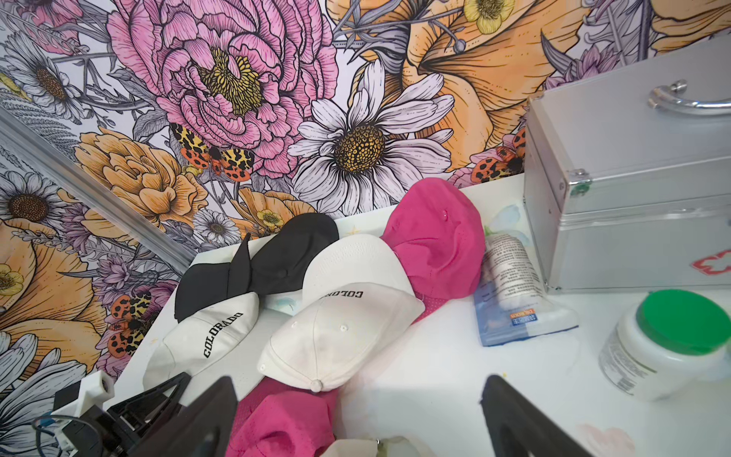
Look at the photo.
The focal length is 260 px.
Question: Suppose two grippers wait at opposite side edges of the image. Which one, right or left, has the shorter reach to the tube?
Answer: right

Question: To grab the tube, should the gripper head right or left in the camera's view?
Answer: right

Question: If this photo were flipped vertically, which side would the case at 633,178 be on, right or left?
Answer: right

